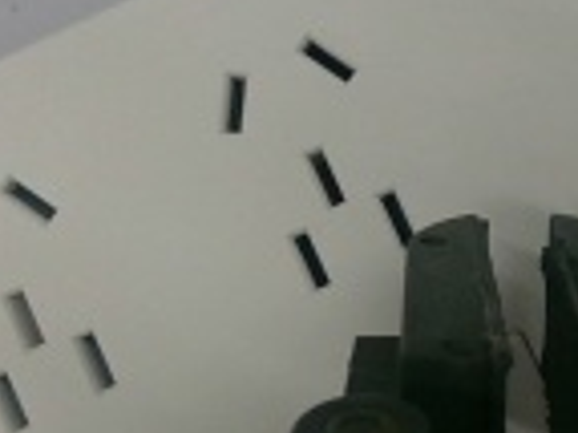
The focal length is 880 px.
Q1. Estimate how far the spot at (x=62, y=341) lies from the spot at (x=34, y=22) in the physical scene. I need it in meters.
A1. 0.058 meters

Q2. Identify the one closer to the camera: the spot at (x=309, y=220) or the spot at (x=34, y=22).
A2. the spot at (x=309, y=220)

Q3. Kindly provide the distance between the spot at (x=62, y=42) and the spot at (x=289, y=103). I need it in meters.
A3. 0.032 meters

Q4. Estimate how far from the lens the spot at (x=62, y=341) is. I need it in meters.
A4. 0.122 meters

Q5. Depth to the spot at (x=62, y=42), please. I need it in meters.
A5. 0.125 meters

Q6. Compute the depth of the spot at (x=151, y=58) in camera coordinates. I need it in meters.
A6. 0.123 meters

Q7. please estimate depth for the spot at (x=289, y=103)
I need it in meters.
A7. 0.119 meters

